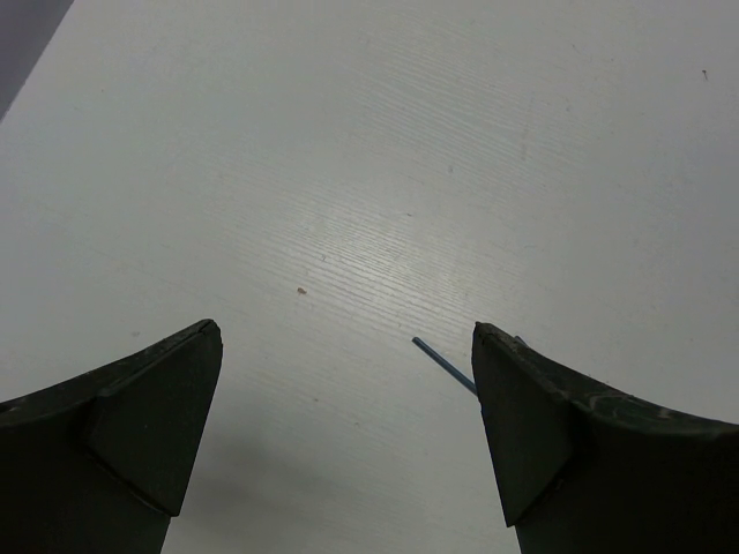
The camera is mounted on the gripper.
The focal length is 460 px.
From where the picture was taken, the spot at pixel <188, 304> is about 0.33 meters away.
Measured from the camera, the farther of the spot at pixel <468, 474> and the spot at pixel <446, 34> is the spot at pixel <446, 34>.
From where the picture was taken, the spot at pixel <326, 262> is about 0.34 meters away.
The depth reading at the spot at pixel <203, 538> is 0.31 meters.
